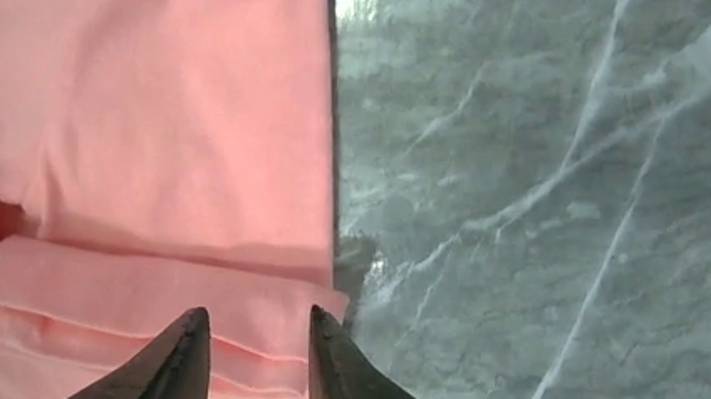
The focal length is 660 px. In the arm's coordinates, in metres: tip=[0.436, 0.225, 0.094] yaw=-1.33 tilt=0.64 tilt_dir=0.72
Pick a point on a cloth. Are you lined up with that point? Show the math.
Cloth: at (44, 56)
Spot straight below the gripper: (341, 233)
Gap right in the image ≈ -0.105 m
Gap up in the image ≈ 0.056 m
Image right, in the arm's axes = (cos(yaw), sin(yaw)) = (cos(-1.33), sin(-1.33)) = (0.238, -0.971)
Image up, in the arm's axes = (-sin(yaw), cos(yaw)) = (0.971, 0.238)
Move = gap right × image right + gap up × image up = -0.105 × (0.238, -0.971) + 0.056 × (0.971, 0.238) = (0.029, 0.115) m
Target = tip + move = (0.436, 0.225) + (0.029, 0.115) = (0.465, 0.340) m
Length of the move = √(0.029² + 0.115²) = 0.119 m
Lined up (within 0.02 m)? 0.119 ≥ 0.02, so no
